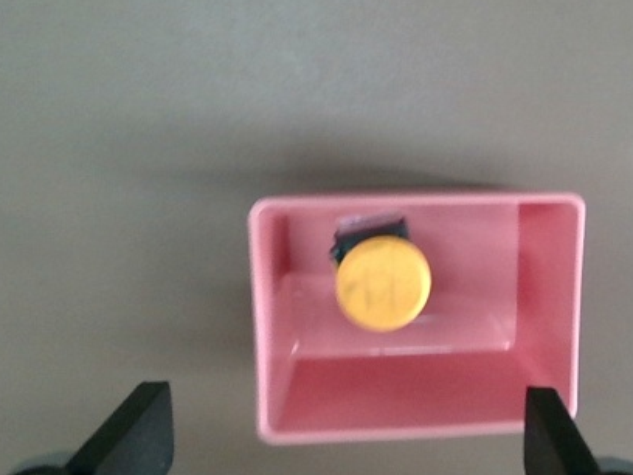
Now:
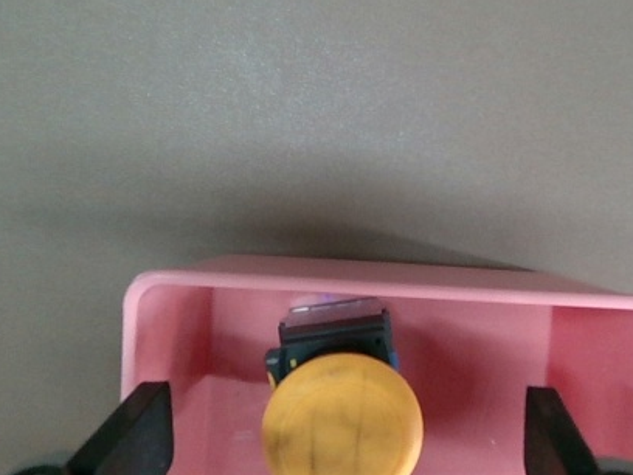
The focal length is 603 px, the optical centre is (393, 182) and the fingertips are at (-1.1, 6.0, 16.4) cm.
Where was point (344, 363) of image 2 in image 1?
[381, 241]
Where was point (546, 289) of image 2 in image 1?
[503, 194]
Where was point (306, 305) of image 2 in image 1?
[351, 220]
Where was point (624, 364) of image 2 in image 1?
[555, 238]
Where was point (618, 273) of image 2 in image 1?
[563, 184]
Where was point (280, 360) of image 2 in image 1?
[339, 251]
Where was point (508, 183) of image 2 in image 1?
[481, 128]
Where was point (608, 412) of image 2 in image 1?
[550, 272]
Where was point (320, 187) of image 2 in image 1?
[352, 141]
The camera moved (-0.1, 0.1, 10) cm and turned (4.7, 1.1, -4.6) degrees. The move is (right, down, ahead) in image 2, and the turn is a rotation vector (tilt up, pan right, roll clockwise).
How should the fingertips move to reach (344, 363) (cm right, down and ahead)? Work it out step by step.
Match in image 1: (381, 241)
Lens distortion: small
With the camera's turn undone = (381, 241) rotated by (-4.7, -1.1, 4.6) degrees = (362, 290)
Disparity in y = 290 − 363 = -73 px
Pixels from centre = 290 − 182 = 108 px
Depth = (focal length × move down − pixels from centre × move ahead) / disparity = (603 × 0.1 − 108 × 10) / (-73) = (60.3 − 1080) / (-73) = -1019.7 / (-73) = 14.0 cm
Right of the camera = (x − centre x) × depth / focal length = (344 − 393) × 14.0 / 603 = -1.1 cm
Down from the camera = (y − centre y) × depth / focal length = (363 − 182) × 14.0 / 603 = 4.2 cm
Offset = (right, down, depth) − fingertips = (-1.1, 4.2, 14.0) − (-1.1, 6.0, 16.4) = (0.0, -1.8, -2.4) cm
Would closing now pinch that exact spot? no
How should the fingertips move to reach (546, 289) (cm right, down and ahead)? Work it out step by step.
Match in image 1: (503, 194)
Lens distortion: small
With the camera's turn undone = (503, 194) rotated by (-4.7, -1.1, 4.6) degrees = (488, 252)
Disparity in x = 488 − 546 = -58 px
Pixels from centre = 488 − 393 = 95 px
Depth = (focal length × move right − pixels from centre × move ahead) / disparity = (603 × (-0.1) − 95 × 10) / (-58) = (-60.3 − 950) / (-58) = -1010.3 / (-58) = 17.4 cm
Right of the camera = (x − centre x) × depth / focal length = (546 − 393) × 17.4 / 603 = 4.4 cm
Down from the camera = (y − centre y) × depth / focal length = (289 − 182) × 17.4 / 603 = 3.1 cm
Offset = (right, down, depth) − fingertips = (4.4, 3.1, 17.4) − (-1.1, 6.0, 16.4) = (5.5, -2.9, 1.0) cm
Would closing now pinch that exact spot? no
